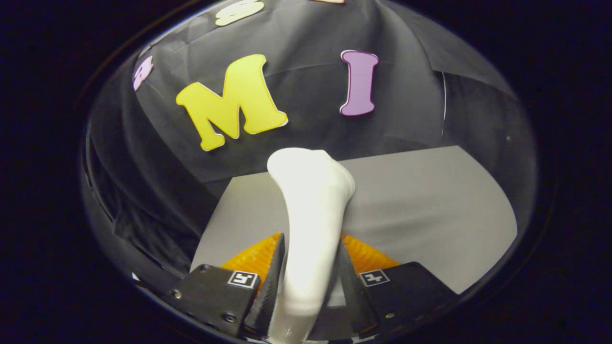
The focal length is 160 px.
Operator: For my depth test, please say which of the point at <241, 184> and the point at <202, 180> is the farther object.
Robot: The point at <202, 180>
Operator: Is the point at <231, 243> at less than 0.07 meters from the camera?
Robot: No
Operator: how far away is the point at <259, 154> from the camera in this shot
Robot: ~0.534 meters
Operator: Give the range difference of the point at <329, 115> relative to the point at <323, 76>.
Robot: ~0.108 meters
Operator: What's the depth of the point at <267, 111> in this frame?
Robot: ~0.426 meters
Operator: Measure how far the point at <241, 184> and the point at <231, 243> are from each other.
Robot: ~0.153 meters
